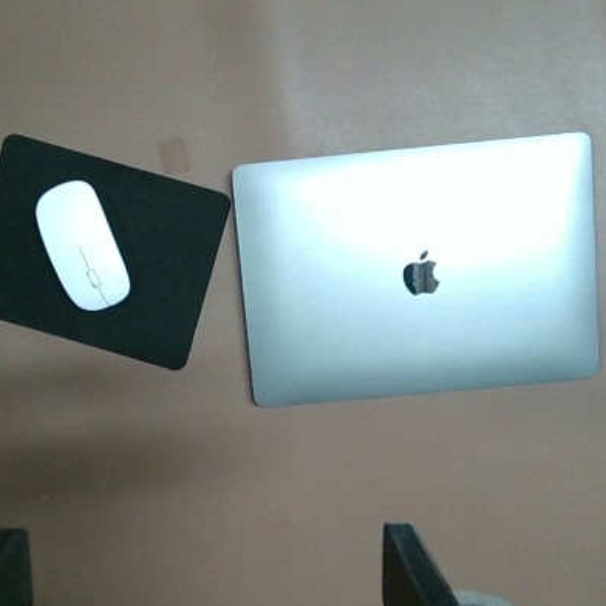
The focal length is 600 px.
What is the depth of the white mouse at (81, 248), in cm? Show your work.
Actual size ≈ 11.1 cm
Opposite edges: (56, 185), (106, 307)
Size in pixels = √((106 - 56)² + (307 - 185)²) = 132 px
Distance from the camera = focal length · actual size / size in pixels = 600 · 11.1 / 132 = 50.5 cm
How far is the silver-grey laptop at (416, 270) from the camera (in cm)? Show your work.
Actual size ≈ 30.2 cm
Opposite edges: (243, 287), (594, 253)
Size in pixels = √((594 - 243)² + (287 - 253)²) = 353 px
Distance from the camera = focal length · actual size / size in pixels = 600 · 30.2 / 353 = 51.3 cm
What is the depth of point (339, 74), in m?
0.51
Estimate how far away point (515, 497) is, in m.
0.54
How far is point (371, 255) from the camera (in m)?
0.51
